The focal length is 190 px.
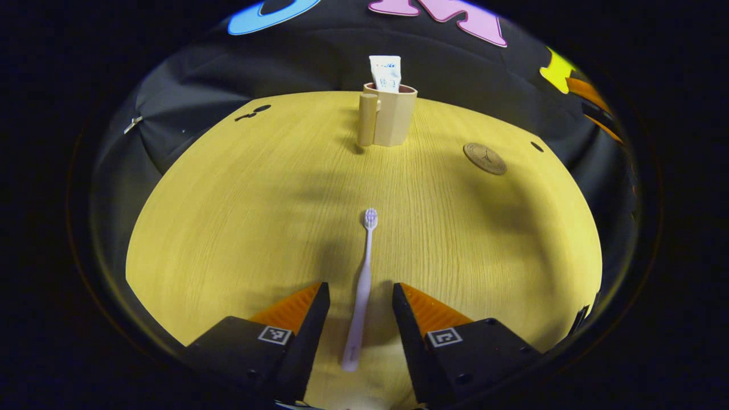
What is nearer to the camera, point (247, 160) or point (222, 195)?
point (222, 195)

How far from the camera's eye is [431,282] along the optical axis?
0.477 ft

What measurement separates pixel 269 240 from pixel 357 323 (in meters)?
0.122

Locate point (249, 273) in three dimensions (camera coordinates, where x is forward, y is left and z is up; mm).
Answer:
(141, 109, -70)

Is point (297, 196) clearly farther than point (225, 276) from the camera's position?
Yes

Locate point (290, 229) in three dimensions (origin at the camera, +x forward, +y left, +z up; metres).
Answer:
(0.173, 0.074, -0.023)

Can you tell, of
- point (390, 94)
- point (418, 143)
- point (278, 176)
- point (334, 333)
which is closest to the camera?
point (334, 333)

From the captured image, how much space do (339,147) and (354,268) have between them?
0.642 feet

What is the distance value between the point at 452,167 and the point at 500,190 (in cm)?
8.9

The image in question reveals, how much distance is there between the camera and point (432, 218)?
0.187 metres

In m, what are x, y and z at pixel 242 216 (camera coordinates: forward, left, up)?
(0.177, 0.139, -0.010)

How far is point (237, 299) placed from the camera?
0.403ft

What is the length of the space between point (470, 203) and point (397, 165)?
111 mm

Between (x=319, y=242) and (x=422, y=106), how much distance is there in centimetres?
44.2

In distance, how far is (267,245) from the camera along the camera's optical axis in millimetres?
161

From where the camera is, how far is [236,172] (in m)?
0.219

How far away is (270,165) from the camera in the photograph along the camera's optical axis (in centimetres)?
22.8

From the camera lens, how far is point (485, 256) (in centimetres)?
16.0

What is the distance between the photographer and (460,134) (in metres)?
0.305

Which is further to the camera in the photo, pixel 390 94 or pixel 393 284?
pixel 390 94

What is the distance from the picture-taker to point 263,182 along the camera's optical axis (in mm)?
209

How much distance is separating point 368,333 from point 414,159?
0.245 meters

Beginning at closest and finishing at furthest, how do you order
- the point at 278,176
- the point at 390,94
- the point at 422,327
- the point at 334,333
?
the point at 422,327 < the point at 334,333 < the point at 390,94 < the point at 278,176
